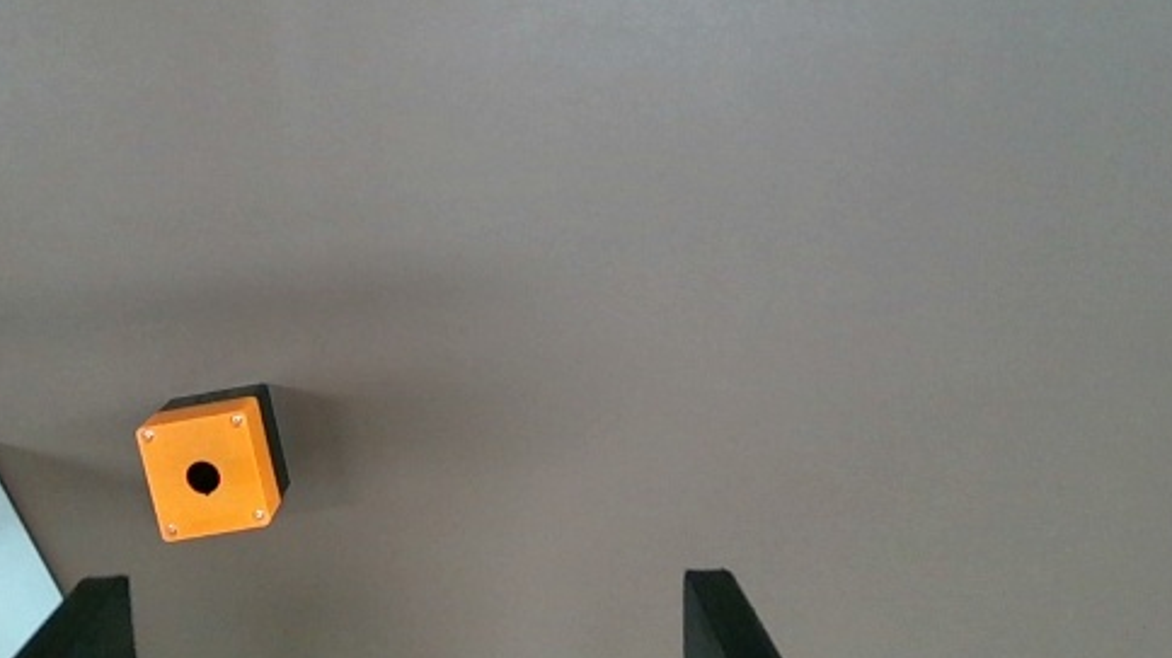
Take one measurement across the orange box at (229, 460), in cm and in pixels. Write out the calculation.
Real size ≈ 8.7 cm
Opposite edges: (147, 477), (282, 450)
Size in pixels = √((282 − 147)² + (477 − 450)²) = 138 px
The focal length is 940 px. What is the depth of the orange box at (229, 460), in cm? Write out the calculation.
Depth = focal length × real size ÷ size in pixels = 940 × 8.7 ÷ 138 = 59.3 cm
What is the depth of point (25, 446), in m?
0.657
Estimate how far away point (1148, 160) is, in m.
0.607
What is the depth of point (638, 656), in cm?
67.0
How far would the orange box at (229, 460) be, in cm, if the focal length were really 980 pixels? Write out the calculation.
Depth = focal length × real size ÷ size in pixels = 980 × 8.7 ÷ 138 = 61.8 cm
